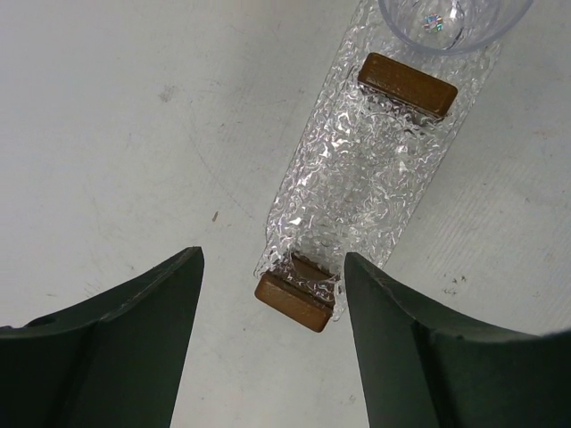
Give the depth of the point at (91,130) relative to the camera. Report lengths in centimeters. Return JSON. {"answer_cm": 37.5}
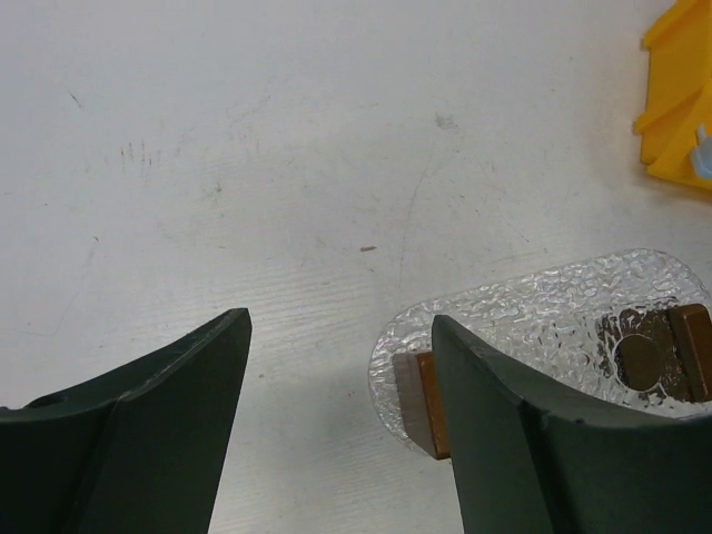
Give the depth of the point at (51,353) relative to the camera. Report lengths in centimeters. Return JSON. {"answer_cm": 30.3}
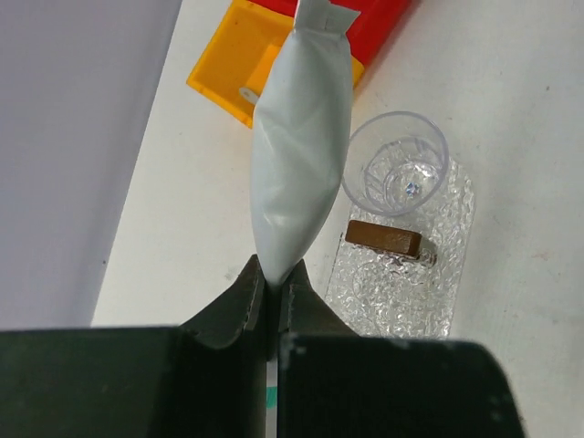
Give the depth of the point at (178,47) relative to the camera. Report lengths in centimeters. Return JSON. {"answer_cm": 59.4}
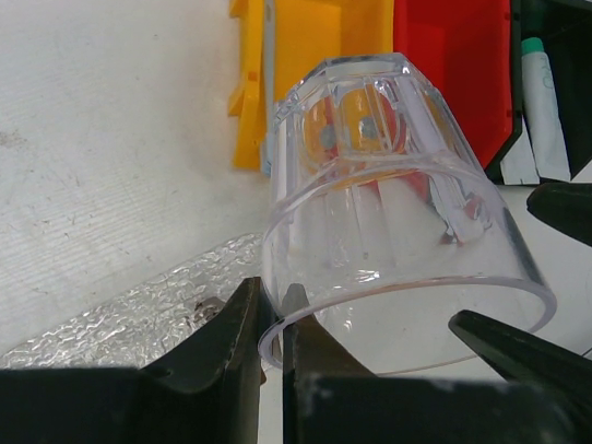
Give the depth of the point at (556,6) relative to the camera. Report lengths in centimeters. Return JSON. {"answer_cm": 42.7}
